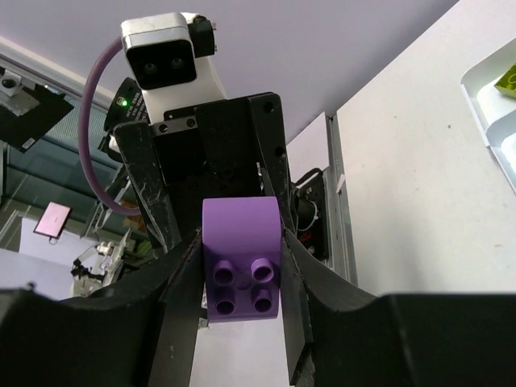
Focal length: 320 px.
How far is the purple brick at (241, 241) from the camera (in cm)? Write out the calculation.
True size ≈ 5.3 cm
Edge pixels: (240, 197), (245, 319)
Size in the image = √((245 - 240)² + (319 - 197)²) = 122 px
Distance = focal length · true size / size in the image = 320 · 5.3 / 122 = 13.9 cm
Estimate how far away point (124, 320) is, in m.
0.06
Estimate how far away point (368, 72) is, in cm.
71.7
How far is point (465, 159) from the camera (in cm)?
42.8
